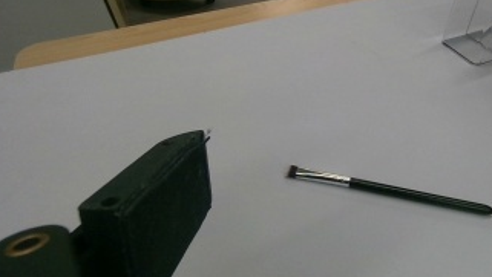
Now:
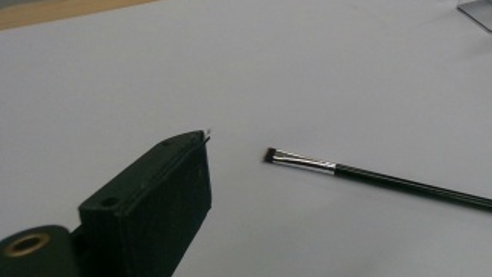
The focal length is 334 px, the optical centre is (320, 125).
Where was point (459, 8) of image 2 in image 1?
[444, 43]
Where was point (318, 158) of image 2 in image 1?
[333, 172]
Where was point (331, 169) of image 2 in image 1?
[346, 182]
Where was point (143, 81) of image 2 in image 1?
[172, 110]
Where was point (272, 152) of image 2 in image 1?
[294, 168]
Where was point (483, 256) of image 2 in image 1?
[478, 250]
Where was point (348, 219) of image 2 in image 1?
[364, 223]
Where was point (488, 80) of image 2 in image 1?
[472, 104]
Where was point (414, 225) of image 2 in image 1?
[419, 227]
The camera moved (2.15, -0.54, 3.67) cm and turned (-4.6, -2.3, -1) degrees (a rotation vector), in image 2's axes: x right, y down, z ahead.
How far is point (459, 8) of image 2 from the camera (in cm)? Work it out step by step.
In image 1: (444, 43)
Lens distortion: small
Without the rotation = (444, 43) rotated by (4.6, 2.3, 1) degrees = (464, 15)
Shift in y = 15 - 8 = 7 px, too small to triangulate
Depth: about 34.4 cm
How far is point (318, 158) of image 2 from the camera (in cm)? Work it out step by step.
In image 1: (333, 172)
Lens distortion: small
Without the rotation = (333, 172) rotated by (4.6, 2.3, 1) degrees = (346, 145)
Shift in x = 346 - 318 = 28 px
Pixels from centre = 346 - 320 = 26 px
Depth = (focal length * move right - pixels from centre * move ahead) / shift = (334 * 2.15 - 26 * 3.67) / 28 = (718.1 - 95.42) / 28 = 622.68 / 28 = 22.2 cm
